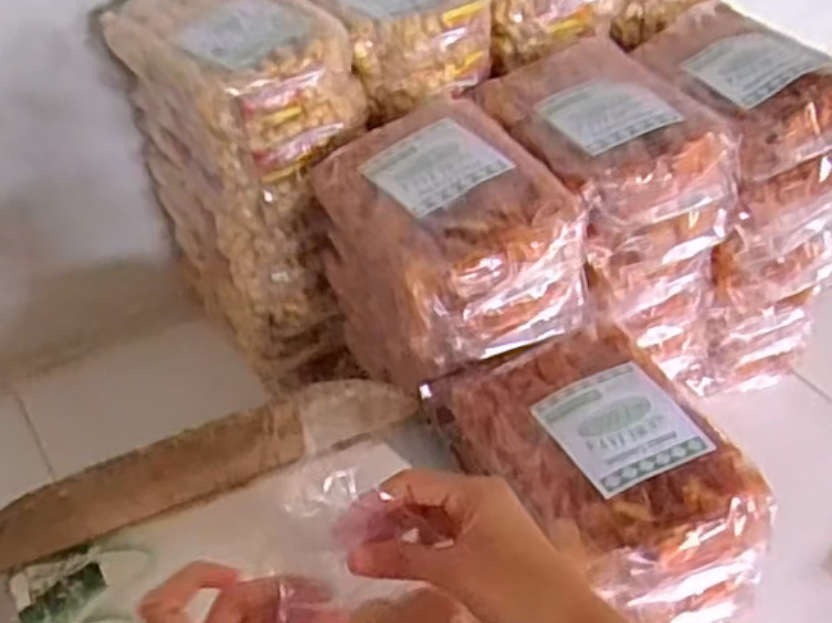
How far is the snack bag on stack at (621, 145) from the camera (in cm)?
84.1
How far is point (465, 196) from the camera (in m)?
0.720
